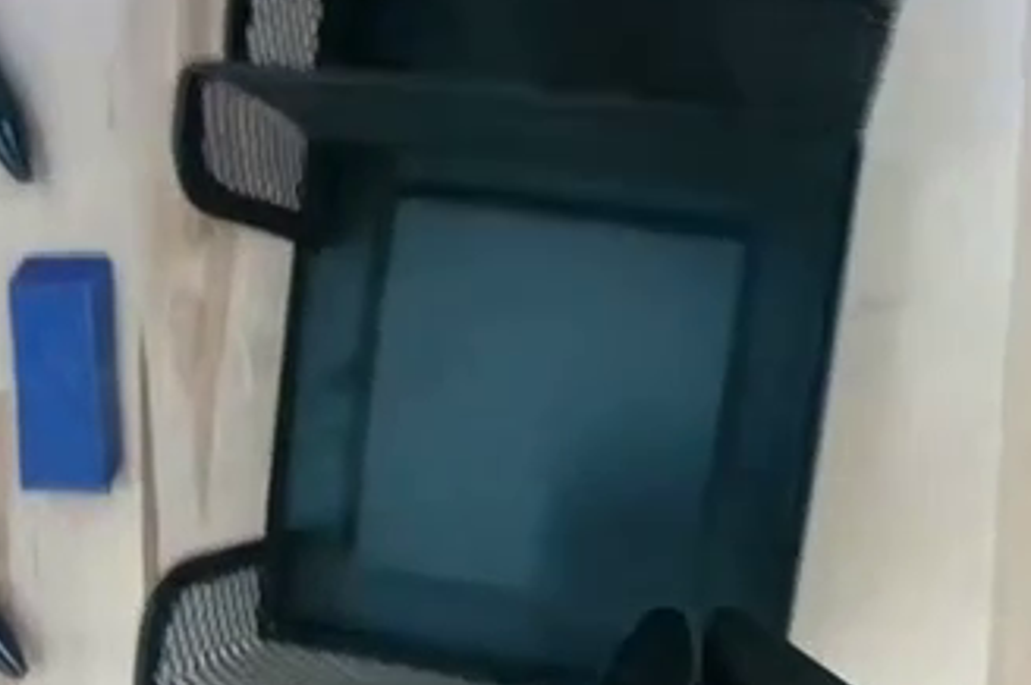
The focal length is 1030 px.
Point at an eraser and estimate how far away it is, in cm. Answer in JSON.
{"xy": [61, 287], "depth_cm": 21.0}
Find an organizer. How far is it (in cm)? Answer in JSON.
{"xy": [529, 117], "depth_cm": 17.0}
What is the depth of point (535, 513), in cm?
19.6
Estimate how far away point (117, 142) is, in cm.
21.0
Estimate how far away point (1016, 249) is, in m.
0.185
